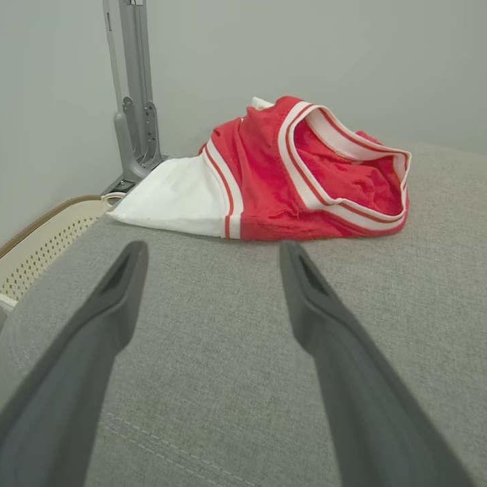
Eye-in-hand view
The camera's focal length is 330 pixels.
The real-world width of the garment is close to 25.5 centimeters.
